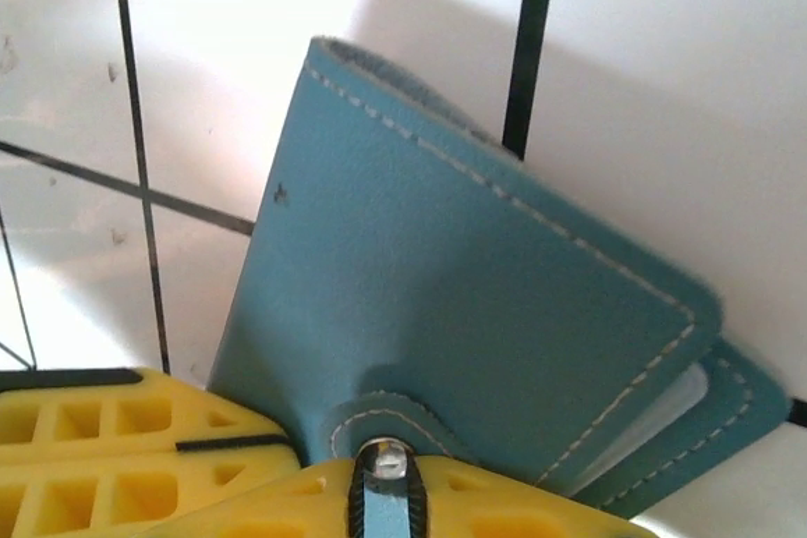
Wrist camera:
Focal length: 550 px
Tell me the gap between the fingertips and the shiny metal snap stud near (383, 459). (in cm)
0.5
